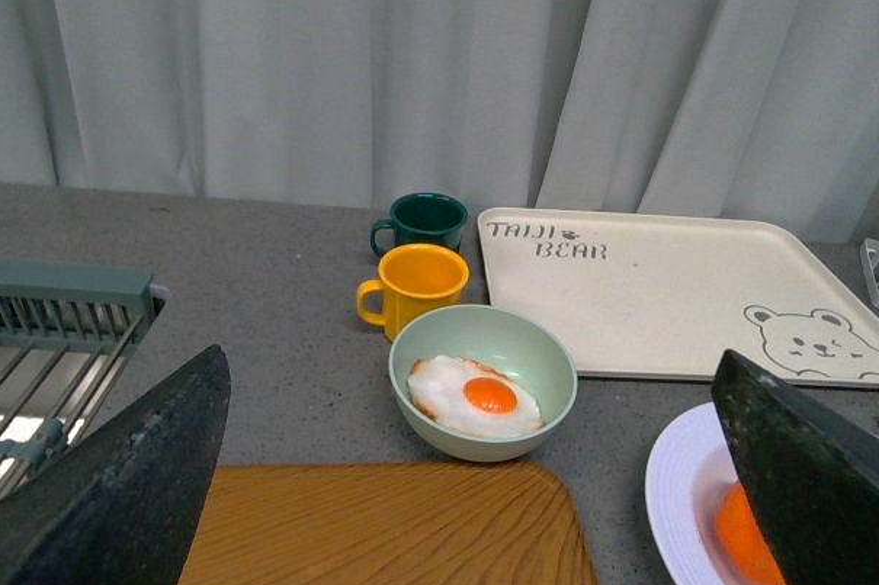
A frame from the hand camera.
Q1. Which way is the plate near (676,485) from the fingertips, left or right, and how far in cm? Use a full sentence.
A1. The side-to-side move that centers the gripper on the plate near (676,485) is 15.9 cm to the right.

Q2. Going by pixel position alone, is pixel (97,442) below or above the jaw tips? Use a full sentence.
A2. In the frame, pixel (97,442) is below the jaw tips.

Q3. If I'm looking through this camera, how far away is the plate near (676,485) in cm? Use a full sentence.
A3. The camera is separated from the plate near (676,485) by 37.1 cm.

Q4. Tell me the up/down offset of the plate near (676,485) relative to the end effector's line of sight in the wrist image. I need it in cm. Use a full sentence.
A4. To bring the jaws onto the plate near (676,485) vertically in the wrist view, the gripper should travel 24.4 cm down.

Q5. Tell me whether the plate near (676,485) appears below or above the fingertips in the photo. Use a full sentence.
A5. In the photo, the plate near (676,485) is below the fingertips.

